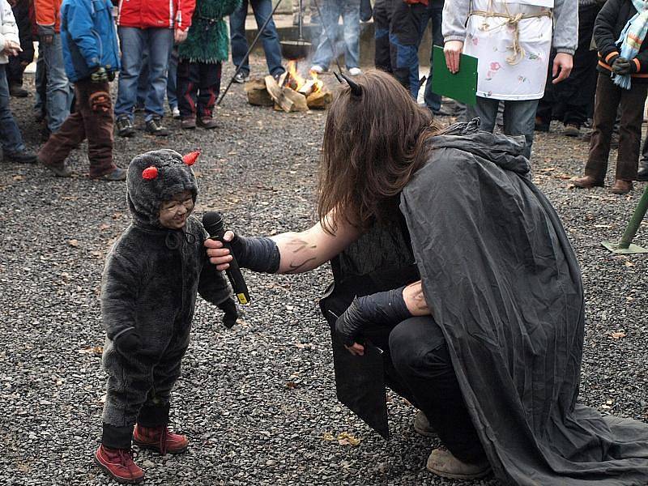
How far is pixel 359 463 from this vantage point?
9.37 feet

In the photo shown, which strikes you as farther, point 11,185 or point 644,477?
point 11,185

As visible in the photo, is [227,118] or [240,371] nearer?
[240,371]

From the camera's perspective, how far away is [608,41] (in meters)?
6.04

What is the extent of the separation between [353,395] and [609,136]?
13.5 ft

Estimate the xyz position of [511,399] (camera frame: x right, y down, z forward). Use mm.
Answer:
(554, 463, 2445)

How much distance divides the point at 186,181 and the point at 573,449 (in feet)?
4.85

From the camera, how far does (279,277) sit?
182 inches

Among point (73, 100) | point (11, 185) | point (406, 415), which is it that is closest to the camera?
point (406, 415)

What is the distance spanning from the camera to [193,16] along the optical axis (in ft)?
26.2

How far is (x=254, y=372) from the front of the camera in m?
3.51

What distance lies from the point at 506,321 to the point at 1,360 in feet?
7.33

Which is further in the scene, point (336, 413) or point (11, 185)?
point (11, 185)

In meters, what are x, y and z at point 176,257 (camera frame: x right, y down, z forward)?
(-0.47, 0.05, 2.65)

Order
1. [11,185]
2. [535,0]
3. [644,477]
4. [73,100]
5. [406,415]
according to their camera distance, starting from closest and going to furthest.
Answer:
[644,477], [406,415], [535,0], [11,185], [73,100]

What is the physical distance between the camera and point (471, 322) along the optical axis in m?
2.40

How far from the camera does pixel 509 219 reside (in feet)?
8.28

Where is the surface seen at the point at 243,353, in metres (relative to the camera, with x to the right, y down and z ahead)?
(-0.36, 0.49, 3.68)

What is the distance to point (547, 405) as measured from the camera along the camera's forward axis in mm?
2576

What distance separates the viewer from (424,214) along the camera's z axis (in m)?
2.46

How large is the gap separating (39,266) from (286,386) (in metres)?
2.03

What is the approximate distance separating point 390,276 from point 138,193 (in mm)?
927

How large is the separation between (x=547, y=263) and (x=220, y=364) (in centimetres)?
159
